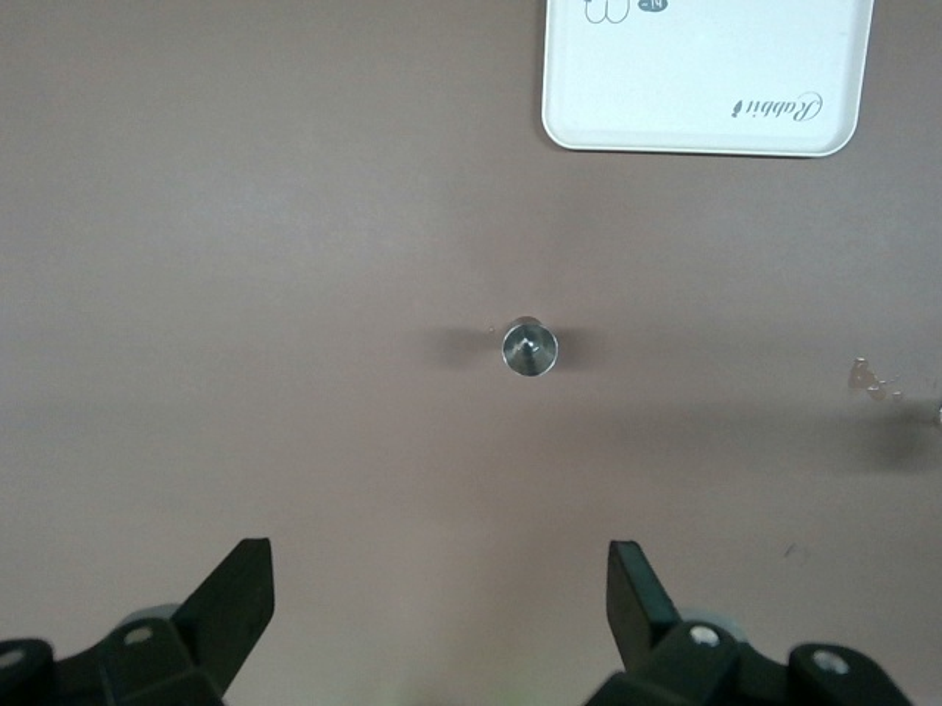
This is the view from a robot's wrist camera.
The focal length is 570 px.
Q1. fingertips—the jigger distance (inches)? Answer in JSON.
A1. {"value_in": 13.8}

